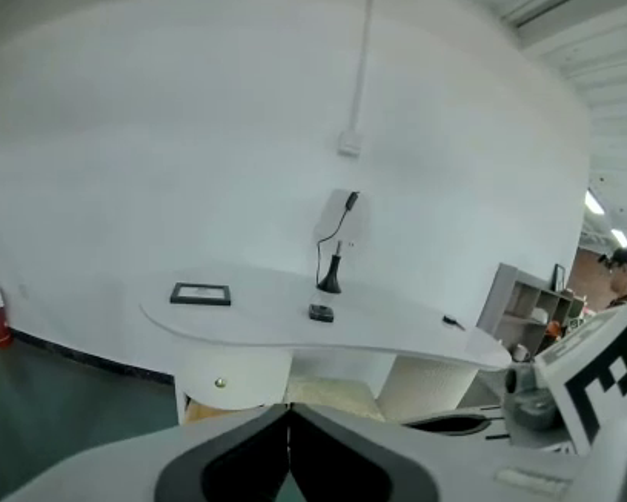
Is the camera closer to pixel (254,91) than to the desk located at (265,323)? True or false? False.
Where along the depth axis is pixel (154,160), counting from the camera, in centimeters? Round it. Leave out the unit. 86
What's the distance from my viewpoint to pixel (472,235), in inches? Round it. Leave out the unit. 44
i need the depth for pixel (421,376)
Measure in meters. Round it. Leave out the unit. 0.65
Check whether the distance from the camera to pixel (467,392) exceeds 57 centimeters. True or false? True.
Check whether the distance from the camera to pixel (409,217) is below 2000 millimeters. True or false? True.
